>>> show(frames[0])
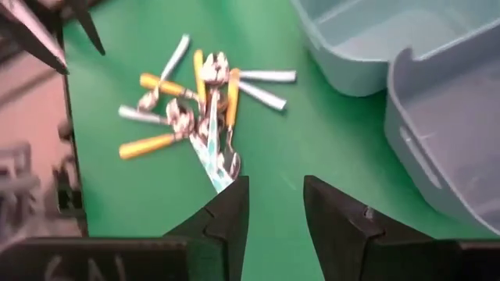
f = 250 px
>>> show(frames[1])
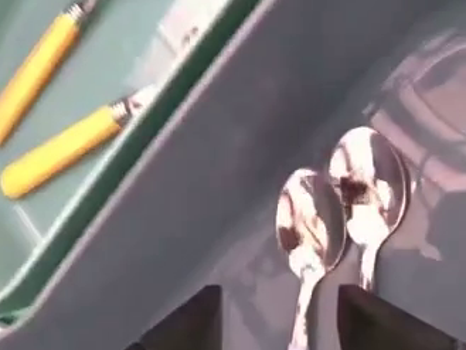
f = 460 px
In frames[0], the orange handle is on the left.
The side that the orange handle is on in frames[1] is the left.
